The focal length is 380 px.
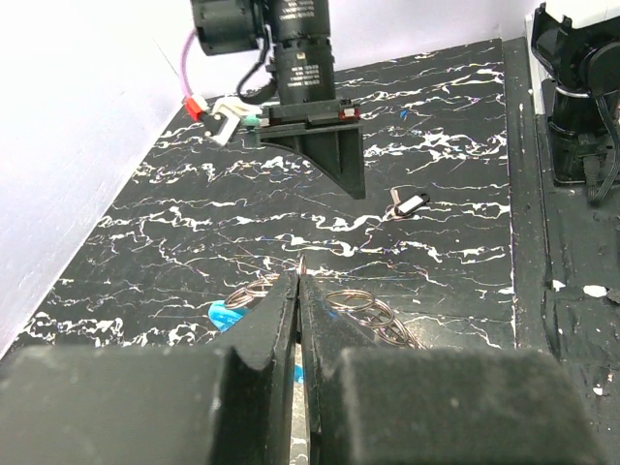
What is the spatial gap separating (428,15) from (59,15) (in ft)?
2.17

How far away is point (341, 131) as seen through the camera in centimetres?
36.4

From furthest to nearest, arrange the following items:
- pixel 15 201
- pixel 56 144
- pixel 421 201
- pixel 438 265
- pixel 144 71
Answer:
1. pixel 144 71
2. pixel 56 144
3. pixel 15 201
4. pixel 421 201
5. pixel 438 265

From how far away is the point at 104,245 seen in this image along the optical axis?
2.214ft

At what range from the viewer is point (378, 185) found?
0.52m

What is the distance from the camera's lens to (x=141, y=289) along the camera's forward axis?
566mm

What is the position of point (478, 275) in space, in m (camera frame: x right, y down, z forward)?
(0.180, 0.041, 0.388)

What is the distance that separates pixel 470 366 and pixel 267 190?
1.898 ft

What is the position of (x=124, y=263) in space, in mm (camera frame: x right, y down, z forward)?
(-293, 45, 620)

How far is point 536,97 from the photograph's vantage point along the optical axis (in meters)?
0.52

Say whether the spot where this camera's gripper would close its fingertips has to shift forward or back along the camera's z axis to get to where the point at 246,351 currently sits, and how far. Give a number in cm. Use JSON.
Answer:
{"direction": "back", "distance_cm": 7.5}

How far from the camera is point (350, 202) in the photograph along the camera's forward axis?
20.42 inches

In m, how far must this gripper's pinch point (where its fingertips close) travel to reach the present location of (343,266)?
0.31

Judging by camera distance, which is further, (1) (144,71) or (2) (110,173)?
(1) (144,71)

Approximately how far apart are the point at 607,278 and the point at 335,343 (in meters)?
0.38

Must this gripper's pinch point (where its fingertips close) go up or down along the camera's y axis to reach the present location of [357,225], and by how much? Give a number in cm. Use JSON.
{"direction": "up", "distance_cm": 3.1}

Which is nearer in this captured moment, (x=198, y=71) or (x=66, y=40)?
(x=66, y=40)

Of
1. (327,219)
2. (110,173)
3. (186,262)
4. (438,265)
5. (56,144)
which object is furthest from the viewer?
(110,173)

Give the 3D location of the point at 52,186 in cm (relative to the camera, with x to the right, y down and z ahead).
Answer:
(-44.4, -8.7, 66.6)

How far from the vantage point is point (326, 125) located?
360 millimetres

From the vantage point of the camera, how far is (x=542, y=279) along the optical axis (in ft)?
1.20

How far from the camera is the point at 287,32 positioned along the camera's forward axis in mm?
338

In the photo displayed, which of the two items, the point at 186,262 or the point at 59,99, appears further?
the point at 59,99

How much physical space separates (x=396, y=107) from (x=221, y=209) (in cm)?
32.9

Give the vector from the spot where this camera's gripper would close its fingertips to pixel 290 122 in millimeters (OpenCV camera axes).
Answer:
(-10, -125, 211)

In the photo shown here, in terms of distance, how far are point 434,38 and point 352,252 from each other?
469 millimetres

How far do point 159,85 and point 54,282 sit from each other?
0.50 meters
